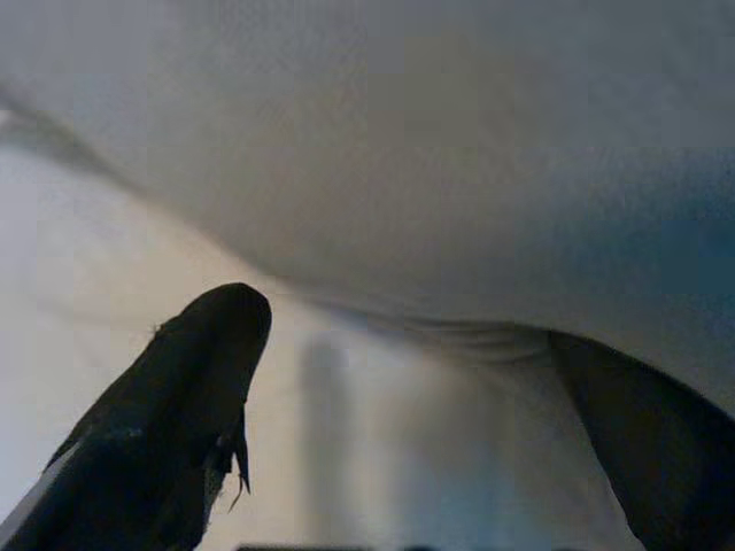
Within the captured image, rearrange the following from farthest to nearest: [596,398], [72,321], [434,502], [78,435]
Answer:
[72,321]
[434,502]
[596,398]
[78,435]

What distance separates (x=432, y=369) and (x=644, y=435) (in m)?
0.07

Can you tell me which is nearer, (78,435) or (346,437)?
(78,435)

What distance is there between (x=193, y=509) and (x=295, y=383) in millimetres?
73

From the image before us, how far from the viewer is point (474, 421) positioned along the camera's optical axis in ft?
0.46

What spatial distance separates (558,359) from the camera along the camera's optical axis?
3.88 inches

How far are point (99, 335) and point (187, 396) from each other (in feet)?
0.40

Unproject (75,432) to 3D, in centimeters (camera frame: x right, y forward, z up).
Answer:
(-3.9, 6.0, -2.0)

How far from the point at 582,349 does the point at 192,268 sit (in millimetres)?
123

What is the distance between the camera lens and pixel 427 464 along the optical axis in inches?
5.12

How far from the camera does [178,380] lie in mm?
67

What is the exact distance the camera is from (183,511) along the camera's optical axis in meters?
0.07

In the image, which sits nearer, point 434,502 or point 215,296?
point 215,296

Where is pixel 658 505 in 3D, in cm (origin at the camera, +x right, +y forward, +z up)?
(4.2, 7.0, -3.4)

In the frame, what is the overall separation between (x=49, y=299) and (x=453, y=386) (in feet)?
0.50

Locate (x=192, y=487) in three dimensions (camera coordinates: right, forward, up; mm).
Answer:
(-27, 69, -31)

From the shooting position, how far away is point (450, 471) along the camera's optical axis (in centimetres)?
12.8

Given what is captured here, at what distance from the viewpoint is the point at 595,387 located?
86 millimetres

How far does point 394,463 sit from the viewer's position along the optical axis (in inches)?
5.22

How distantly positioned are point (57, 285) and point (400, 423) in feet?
0.46

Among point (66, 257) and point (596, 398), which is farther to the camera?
point (66, 257)

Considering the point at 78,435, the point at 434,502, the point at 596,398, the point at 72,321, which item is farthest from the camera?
the point at 72,321

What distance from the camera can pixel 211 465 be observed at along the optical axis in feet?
0.24
